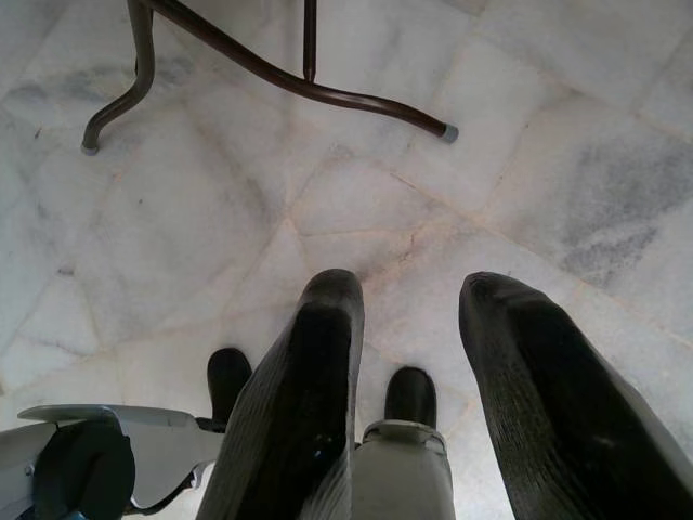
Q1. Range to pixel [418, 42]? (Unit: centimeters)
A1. about 73.2 centimeters

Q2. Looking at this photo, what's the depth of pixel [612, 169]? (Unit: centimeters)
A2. about 65.0 centimeters

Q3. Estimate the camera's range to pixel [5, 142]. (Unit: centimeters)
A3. about 85.1 centimeters

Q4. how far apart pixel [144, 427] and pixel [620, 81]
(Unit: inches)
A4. about 31.2 inches

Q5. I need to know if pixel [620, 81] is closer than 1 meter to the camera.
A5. yes

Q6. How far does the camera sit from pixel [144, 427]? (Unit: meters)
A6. about 0.384 meters

